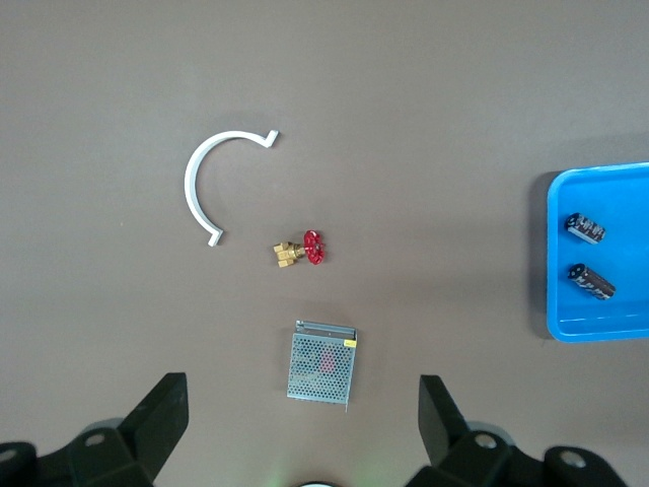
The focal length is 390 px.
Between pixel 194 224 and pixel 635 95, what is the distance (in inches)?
26.93

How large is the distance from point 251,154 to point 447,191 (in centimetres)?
30.4

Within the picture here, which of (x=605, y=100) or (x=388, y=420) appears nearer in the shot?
(x=605, y=100)

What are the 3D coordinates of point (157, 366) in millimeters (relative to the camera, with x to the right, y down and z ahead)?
(-291, 203, 668)

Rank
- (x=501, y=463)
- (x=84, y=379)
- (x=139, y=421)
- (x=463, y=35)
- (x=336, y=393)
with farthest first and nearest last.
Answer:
1. (x=84, y=379)
2. (x=336, y=393)
3. (x=463, y=35)
4. (x=139, y=421)
5. (x=501, y=463)

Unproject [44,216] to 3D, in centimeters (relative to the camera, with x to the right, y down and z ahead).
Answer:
(-45.8, -5.1, 62.9)

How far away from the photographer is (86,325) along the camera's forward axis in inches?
25.96

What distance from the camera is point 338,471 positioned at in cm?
68.8

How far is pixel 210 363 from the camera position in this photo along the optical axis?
66.3 cm

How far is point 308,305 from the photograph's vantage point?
63.9cm

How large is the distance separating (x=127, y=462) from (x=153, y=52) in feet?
2.073

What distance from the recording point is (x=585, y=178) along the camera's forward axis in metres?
0.575

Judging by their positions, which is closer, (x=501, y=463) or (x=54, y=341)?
(x=501, y=463)

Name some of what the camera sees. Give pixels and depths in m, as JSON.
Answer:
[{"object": "tray", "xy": [613, 320], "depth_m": 0.617}]

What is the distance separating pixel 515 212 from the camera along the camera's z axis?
0.600 meters

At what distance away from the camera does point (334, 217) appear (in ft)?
2.007

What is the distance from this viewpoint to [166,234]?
0.627 metres

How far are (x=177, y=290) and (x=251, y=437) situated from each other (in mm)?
288
